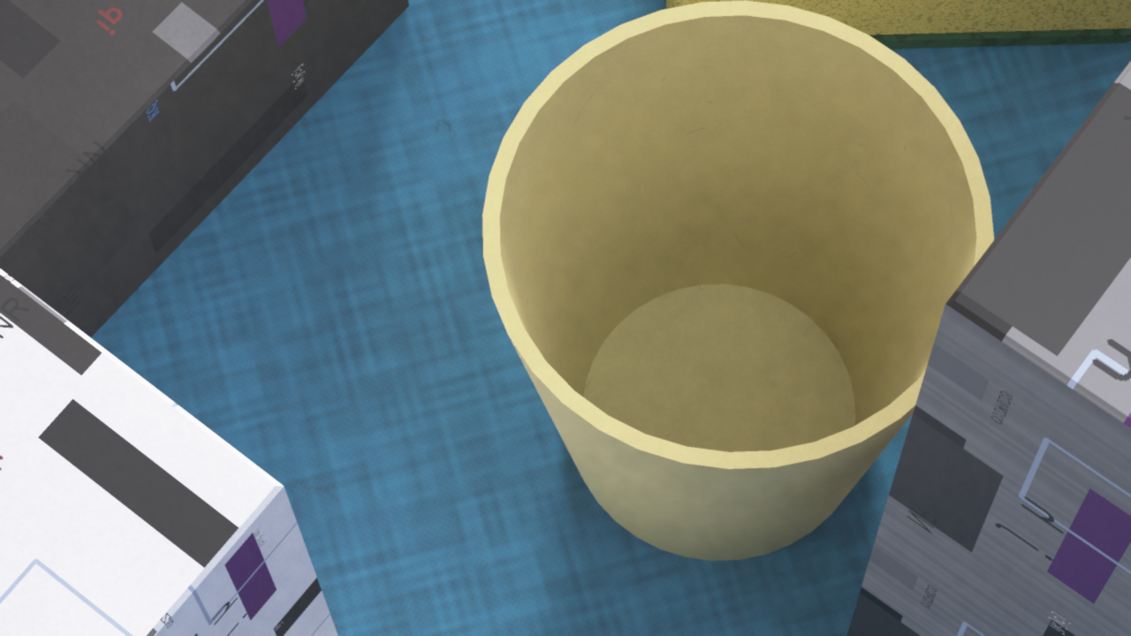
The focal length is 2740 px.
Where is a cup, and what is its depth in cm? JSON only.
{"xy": [730, 263], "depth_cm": 57.0}
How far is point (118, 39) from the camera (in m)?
0.54
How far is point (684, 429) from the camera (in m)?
0.57
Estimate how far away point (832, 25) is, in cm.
49.3
